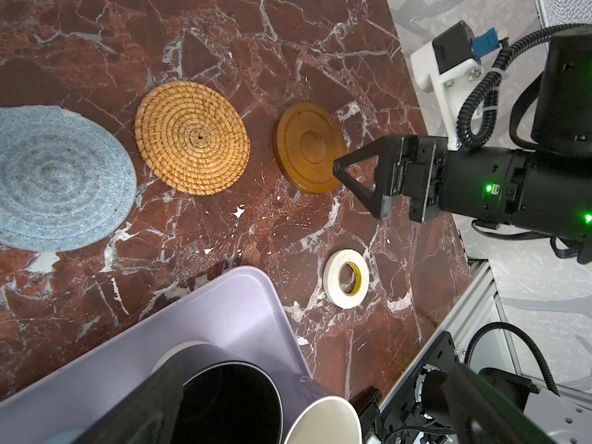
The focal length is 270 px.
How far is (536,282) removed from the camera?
1.724 feet

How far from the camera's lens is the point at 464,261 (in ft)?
1.77

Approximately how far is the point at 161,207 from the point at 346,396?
0.31 meters

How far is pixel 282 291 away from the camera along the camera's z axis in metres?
0.32

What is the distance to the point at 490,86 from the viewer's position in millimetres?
189

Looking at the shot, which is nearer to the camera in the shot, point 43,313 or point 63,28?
point 43,313

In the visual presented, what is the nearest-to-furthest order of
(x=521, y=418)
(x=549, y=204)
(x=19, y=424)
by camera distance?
(x=521, y=418) < (x=549, y=204) < (x=19, y=424)

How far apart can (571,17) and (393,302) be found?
45.7 cm

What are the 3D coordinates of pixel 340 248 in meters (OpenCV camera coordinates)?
(0.062, 0.034, 0.371)

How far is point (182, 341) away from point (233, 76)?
0.861 ft

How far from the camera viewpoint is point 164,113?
0.884ft

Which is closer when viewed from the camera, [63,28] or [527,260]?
[63,28]

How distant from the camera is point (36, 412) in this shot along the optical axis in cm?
20.8

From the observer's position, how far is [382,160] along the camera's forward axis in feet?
0.73

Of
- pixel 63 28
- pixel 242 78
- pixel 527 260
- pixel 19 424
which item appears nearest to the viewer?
pixel 19 424

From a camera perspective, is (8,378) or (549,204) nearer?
(549,204)

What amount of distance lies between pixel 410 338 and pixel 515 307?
339 mm

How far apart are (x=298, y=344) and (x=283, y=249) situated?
10.1cm

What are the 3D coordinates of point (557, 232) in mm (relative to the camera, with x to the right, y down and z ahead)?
(180, 7, 177)

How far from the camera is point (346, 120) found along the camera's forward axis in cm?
40.1

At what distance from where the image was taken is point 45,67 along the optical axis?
23.2 centimetres

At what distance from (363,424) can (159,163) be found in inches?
14.52

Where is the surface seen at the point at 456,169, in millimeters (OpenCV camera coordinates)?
(132, -40, 217)
